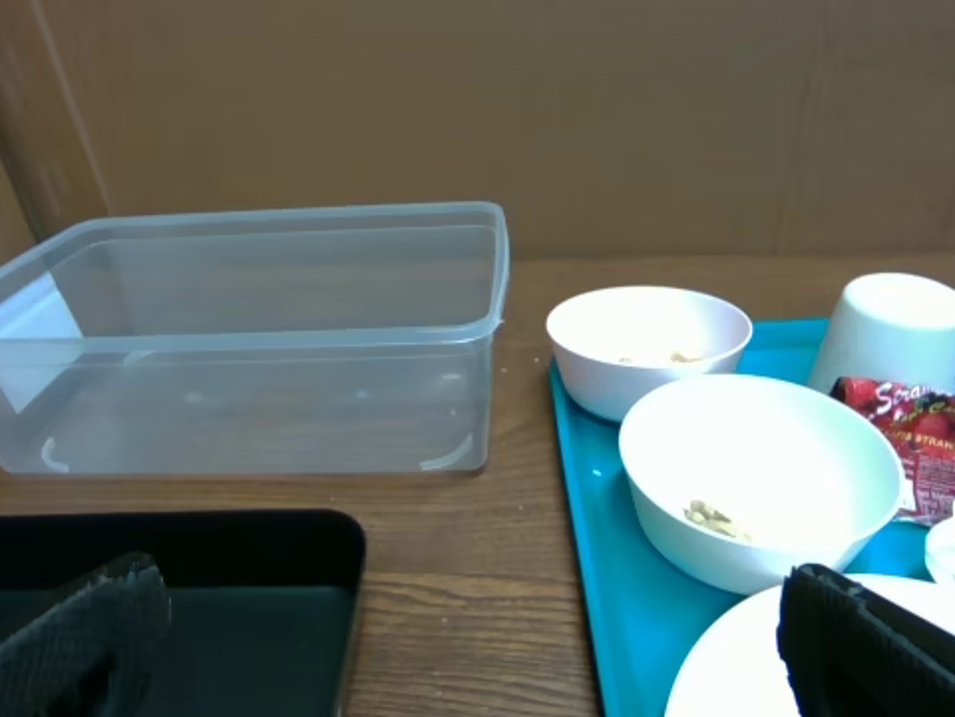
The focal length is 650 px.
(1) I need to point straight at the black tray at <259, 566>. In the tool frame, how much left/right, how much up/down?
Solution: Left 9.9 cm, then down 14.2 cm.
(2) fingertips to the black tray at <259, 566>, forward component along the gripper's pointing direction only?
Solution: Around 15.3 cm.
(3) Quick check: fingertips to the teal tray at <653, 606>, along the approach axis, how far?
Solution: Around 13.5 cm.
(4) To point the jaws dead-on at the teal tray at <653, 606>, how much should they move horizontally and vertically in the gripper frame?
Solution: Right 7.8 cm, then down 14.8 cm.
